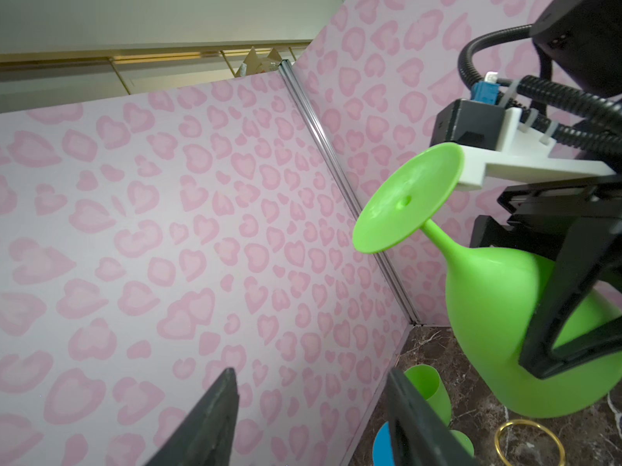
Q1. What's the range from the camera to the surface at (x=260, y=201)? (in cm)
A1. 70.6

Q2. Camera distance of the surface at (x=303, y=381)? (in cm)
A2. 65.1

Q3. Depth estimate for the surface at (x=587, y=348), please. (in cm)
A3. 13.5

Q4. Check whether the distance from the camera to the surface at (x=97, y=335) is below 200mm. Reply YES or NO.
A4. NO

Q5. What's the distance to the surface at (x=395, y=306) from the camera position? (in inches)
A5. 37.5

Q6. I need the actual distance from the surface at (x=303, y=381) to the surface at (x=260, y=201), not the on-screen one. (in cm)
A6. 44.7

